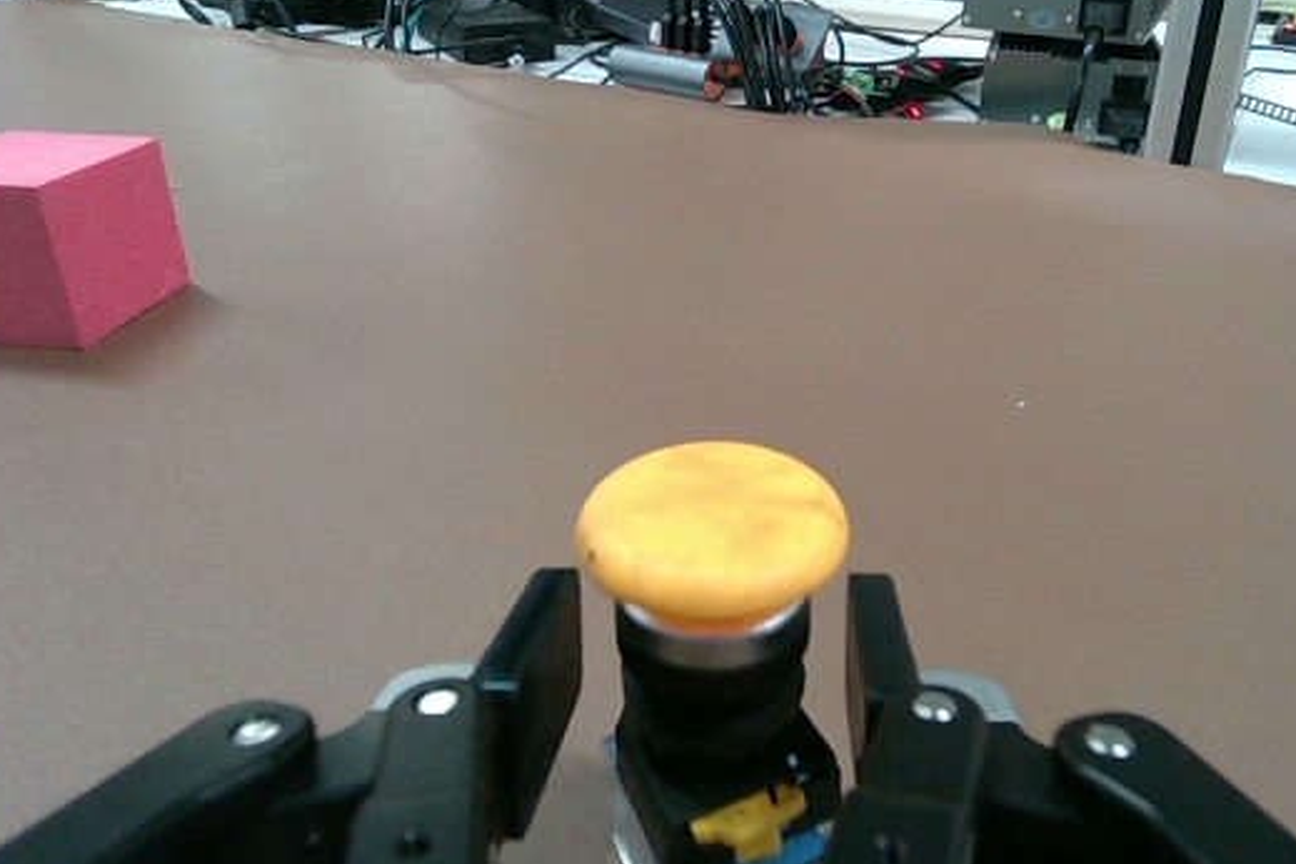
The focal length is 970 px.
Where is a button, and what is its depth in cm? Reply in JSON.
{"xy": [710, 535], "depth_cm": 12.9}
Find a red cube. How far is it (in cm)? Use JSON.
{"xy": [63, 235], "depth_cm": 31.5}
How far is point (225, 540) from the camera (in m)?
0.242
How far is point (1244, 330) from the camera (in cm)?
36.8
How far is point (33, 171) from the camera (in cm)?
31.7
